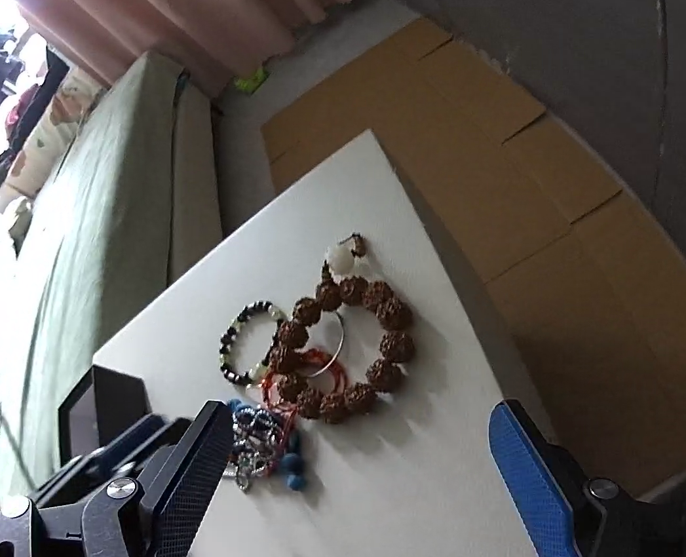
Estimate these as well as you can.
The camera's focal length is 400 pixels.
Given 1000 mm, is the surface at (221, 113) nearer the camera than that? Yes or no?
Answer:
no
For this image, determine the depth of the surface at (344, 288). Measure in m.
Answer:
0.24 m
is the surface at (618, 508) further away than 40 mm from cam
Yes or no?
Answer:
yes
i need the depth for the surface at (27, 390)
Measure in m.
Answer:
0.61 m
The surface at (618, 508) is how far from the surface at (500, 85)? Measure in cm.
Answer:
95 cm
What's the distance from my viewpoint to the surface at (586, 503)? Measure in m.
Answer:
0.06 m
